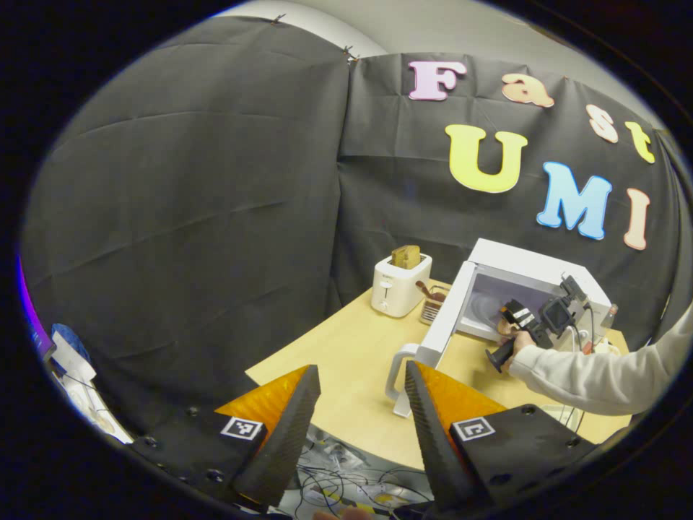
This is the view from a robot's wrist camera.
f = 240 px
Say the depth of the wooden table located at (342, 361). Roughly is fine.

536 millimetres

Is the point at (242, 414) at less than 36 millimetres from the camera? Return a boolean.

false

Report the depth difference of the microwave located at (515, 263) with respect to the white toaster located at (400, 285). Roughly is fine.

-155 millimetres

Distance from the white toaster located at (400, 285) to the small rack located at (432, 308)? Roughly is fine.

135 millimetres

